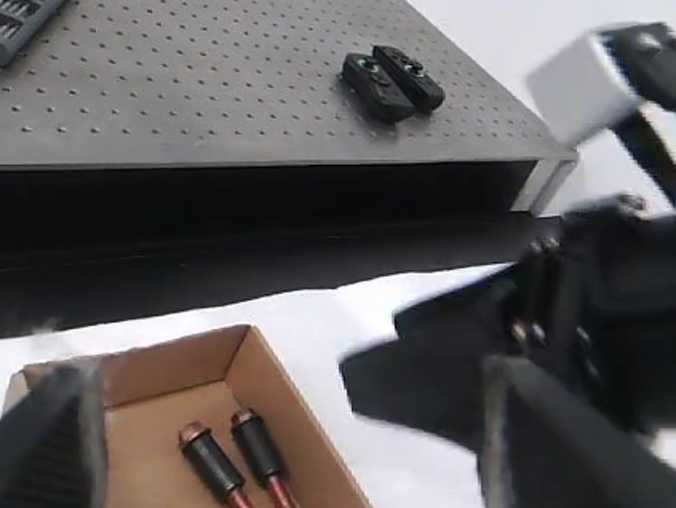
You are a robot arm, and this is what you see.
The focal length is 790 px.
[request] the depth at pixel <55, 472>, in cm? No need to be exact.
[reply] 10cm.
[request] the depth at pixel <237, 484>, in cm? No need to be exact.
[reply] 44cm.
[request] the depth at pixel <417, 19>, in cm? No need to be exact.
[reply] 106cm.
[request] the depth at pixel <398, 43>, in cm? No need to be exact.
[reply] 96cm.
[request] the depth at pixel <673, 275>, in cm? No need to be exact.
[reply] 28cm.
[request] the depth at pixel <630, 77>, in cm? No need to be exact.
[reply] 28cm.
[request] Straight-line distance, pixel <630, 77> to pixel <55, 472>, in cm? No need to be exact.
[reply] 24cm.
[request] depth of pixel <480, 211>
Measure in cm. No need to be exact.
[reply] 84cm.
